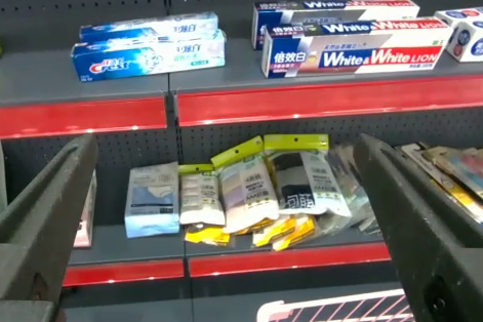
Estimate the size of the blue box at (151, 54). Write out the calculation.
Actual span ≈ 19.4 cm
Edge pixels: (73, 63), (223, 46)
Span in pixels = √((223 − 73)² + (63 − 46)²) = 151 px
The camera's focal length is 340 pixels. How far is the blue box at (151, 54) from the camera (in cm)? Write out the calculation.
Distance = focal length × actual span ÷ span in pixels = 340 × 19.4 ÷ 151 = 43.7 cm
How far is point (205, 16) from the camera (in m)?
0.50
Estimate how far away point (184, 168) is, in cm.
86.8
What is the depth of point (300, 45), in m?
0.41
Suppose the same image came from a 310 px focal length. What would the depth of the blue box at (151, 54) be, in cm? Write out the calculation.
Distance = focal length × actual span ÷ span in pixels = 310 × 19.4 ÷ 151 = 39.8 cm
